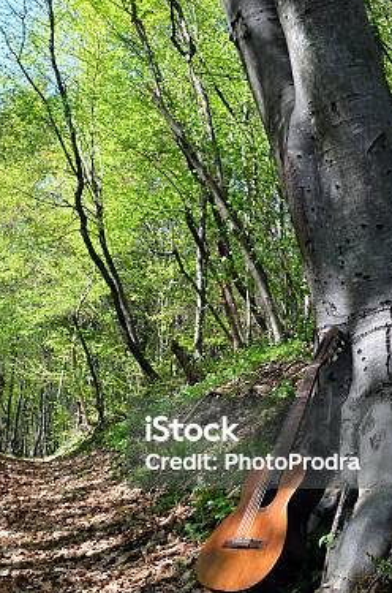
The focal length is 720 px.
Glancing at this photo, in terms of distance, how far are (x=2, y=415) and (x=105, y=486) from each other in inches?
1381

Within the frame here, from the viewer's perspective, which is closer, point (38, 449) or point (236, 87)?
point (236, 87)

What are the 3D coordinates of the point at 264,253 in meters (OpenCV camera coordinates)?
(1.25, -0.78, 13.12)

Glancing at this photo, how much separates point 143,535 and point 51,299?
17.1 m

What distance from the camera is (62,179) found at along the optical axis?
65.1 ft

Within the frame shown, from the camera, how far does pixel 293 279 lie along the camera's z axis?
15.0 meters

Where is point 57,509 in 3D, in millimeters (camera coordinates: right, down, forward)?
(-1647, 2539, 8689)

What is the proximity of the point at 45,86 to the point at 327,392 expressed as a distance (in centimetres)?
1644

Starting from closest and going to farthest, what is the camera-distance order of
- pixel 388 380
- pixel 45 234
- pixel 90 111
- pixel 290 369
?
pixel 388 380
pixel 290 369
pixel 90 111
pixel 45 234

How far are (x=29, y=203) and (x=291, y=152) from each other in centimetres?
1845

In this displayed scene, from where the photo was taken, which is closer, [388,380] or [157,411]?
[388,380]

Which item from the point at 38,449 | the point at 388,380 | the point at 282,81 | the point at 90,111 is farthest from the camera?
the point at 38,449

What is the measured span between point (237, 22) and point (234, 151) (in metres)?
10.2

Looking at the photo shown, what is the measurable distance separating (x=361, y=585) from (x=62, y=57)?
17439 millimetres

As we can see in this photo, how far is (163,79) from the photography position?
14.5m

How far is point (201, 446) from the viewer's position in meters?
6.60

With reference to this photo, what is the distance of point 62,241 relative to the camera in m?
22.3

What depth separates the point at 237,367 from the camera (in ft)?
30.4

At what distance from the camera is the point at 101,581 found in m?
4.84

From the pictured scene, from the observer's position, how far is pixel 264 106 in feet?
14.7

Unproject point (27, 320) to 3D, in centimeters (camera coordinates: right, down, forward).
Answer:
(-532, 74, 2295)

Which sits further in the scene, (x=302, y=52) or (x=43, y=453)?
(x=43, y=453)

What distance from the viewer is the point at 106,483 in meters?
10.2
